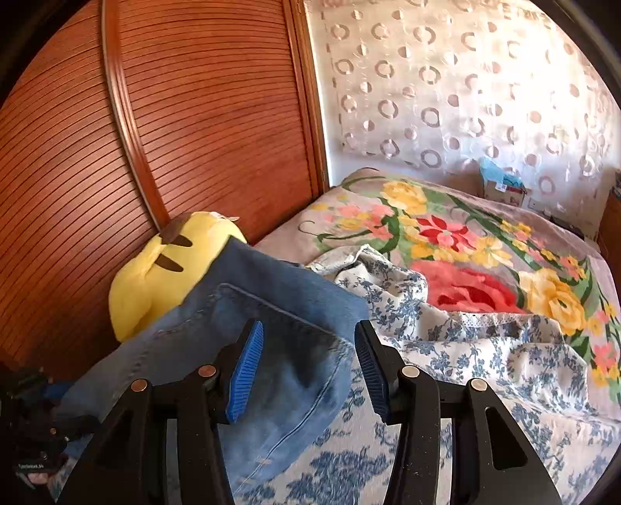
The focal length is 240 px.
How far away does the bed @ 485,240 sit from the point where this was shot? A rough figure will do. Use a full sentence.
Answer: The camera sees the bed @ 485,240 at a depth of 64 cm.
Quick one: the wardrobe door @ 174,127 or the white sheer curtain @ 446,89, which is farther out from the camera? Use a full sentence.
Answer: Of the white sheer curtain @ 446,89 and the wardrobe door @ 174,127, the camera is farther from the white sheer curtain.
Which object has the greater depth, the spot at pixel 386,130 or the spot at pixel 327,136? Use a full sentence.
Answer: From the camera's viewpoint, the farther of the spot at pixel 386,130 and the spot at pixel 327,136 is the spot at pixel 327,136.
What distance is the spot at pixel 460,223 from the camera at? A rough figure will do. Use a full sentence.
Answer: In camera coordinates, the spot at pixel 460,223 has a depth of 72 cm.
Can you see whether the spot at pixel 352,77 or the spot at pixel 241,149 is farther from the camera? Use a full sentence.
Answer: Looking at the spot at pixel 352,77 and the spot at pixel 241,149, the one further back is the spot at pixel 352,77.
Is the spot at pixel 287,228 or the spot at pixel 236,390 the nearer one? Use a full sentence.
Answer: The nearer to the camera, of the spot at pixel 287,228 and the spot at pixel 236,390, is the spot at pixel 236,390.
